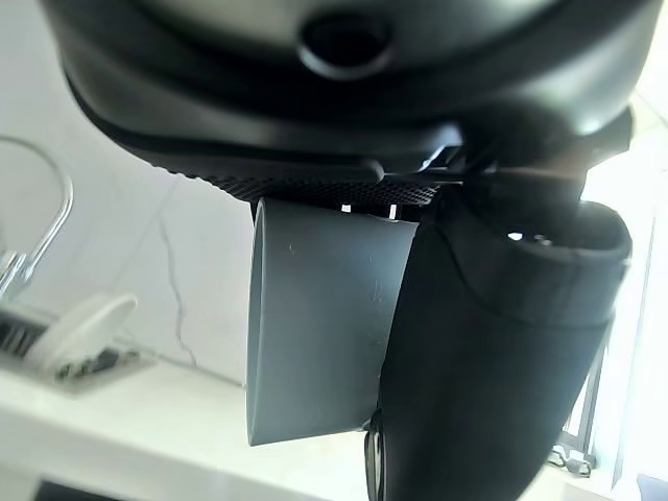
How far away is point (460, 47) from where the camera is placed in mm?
42

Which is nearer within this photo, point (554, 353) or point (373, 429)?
point (554, 353)

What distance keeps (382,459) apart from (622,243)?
7.5 cm

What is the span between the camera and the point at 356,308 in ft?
0.301

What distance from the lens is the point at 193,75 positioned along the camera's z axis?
0.045 m

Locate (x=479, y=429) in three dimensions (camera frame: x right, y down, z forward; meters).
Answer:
(0.027, 0.034, 0.065)

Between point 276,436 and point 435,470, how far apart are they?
4.5cm

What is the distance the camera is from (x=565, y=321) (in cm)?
5.6

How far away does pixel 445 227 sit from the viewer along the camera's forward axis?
62 mm

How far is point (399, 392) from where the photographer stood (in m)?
0.078

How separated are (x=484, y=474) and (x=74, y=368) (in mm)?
537

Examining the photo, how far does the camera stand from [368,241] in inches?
3.79

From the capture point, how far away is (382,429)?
85 millimetres

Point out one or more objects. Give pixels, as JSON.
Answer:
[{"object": "grey cup", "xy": [312, 324]}]

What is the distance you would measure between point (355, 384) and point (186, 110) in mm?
77

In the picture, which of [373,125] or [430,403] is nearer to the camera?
[373,125]

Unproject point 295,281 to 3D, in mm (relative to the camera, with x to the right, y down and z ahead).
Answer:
(-15, 5, 88)

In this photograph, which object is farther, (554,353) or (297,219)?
(297,219)
